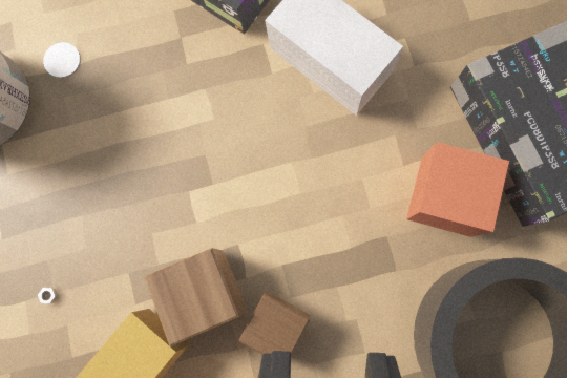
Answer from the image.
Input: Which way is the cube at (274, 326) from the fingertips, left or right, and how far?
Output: left: 2.3 centimeters
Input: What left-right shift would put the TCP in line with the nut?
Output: left: 17.4 centimeters
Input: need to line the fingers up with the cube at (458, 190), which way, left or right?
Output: right
